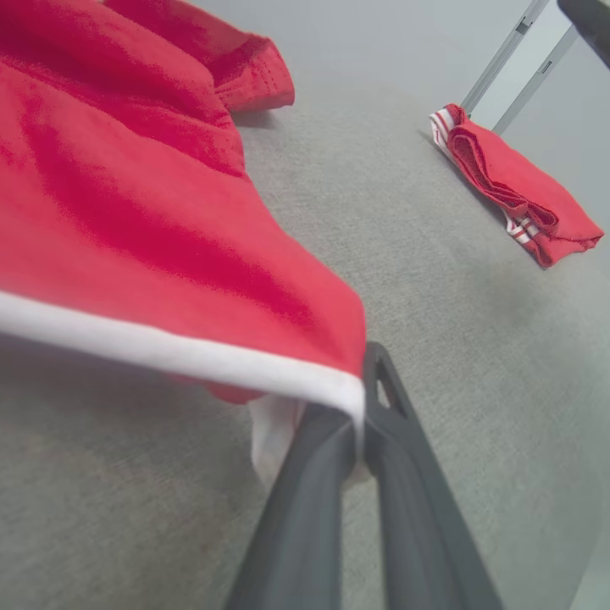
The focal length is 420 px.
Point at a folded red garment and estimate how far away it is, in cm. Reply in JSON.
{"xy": [523, 199], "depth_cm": 34.0}
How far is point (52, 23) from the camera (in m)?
0.155
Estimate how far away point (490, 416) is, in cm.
21.0
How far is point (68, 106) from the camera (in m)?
0.143
